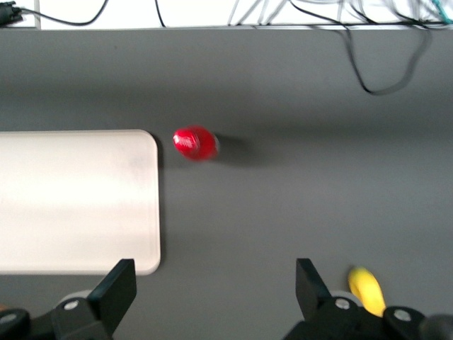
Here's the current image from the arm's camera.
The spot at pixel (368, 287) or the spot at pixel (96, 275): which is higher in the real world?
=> The spot at pixel (368, 287) is higher.
